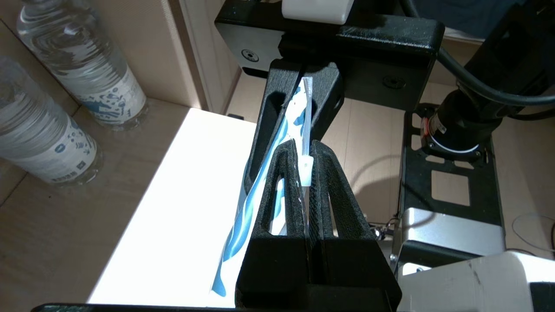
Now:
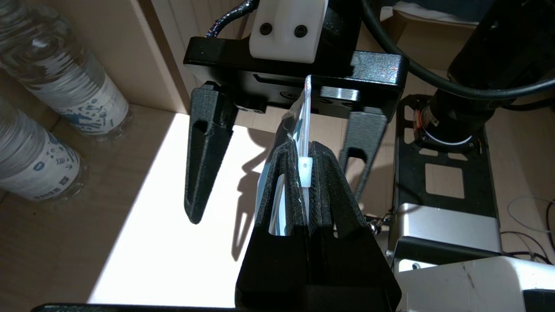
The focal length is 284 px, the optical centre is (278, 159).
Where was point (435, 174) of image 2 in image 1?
[441, 182]
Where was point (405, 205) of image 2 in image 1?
[410, 210]
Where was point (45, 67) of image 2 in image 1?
[73, 53]
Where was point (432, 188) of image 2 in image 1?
[437, 195]
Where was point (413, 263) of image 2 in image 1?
[417, 267]
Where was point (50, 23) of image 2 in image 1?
[81, 15]
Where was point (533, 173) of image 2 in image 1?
[538, 191]
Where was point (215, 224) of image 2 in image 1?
[224, 215]
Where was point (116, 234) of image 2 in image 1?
[127, 220]
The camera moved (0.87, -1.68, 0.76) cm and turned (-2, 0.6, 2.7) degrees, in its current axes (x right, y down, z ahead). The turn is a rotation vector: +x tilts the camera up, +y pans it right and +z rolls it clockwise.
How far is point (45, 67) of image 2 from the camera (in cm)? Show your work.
Match in image 1: (73, 53)
Lens distortion: small
Corrected for the turn = (73, 53) rotated by (2, -0.6, -2.7) degrees = (61, 51)
Parallax in x = 61 − 45 = 16 px
Pixels from centre = 61 − 278 = -217 px
Depth = (focal length × move right − pixels from centre × move ahead) / parallax = (284 × 0.87 − (-217) × 0.76) / 16 = (247.08 − (-164.92)) / 16 = 412 / 16 = 25.8 cm
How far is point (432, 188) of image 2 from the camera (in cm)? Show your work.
Match in image 1: (437, 195)
Lens distortion: small
Corrected for the turn = (437, 195) rotated by (2, -0.6, -2.7) degrees = (434, 177)
Parallax in y = 177 − 188 = -11 px
Pixels from centre = 177 − 159 = 18 px
Depth = (focal length × move down − pixels from centre × move ahead) / parallax = (284 × (-1.68) − 18 × 0.76) / (-11) = (-477.12 − 13.68) / (-11) = -490.8 / (-11) = 44.6 cm
